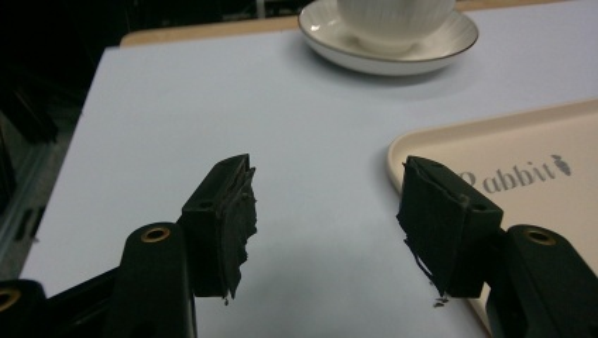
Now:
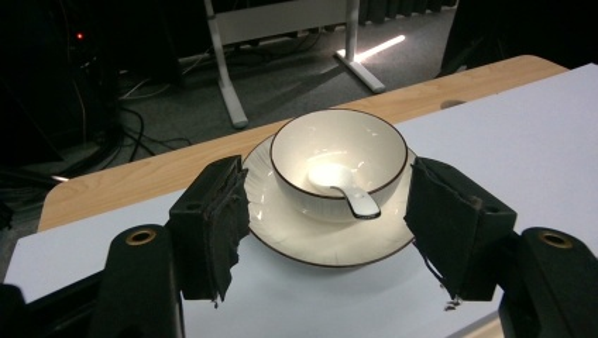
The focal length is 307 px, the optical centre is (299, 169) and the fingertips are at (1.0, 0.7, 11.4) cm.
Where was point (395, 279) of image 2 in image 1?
[447, 89]
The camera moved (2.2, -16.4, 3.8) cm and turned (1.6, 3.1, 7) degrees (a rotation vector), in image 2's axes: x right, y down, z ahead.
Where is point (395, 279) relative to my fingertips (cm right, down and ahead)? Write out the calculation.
Match in image 1: (447, 89)
Lens distortion: small
Without the rotation = (447, 89) rotated by (-1.6, -3.1, -7) degrees = (416, 84)
Parallax in y = 84 − 279 = -195 px
Pixels from centre = 84 − 169 = -85 px
Depth = (focal length × move down − pixels from centre × move ahead) / parallax = (307 × (-16.4) − (-85) × 3.8) / (-195) = (-5034.8 − (-323)) / (-195) = -4711.8 / (-195) = 24.2 cm
Right of the camera = (x − centre x) × depth / focal length = (395 − 299) × 24.2 / 307 = 7.6 cm
Down from the camera = (y − centre y) × depth / focal length = (279 − 169) × 24.2 / 307 = 8.7 cm
Offset = (right, down, depth) − fingertips = (7.6, 8.7, 24.2) − (1.0, 0.7, 11.4) = (6.6, 8.0, 12.8) cm
Between the fingers? no
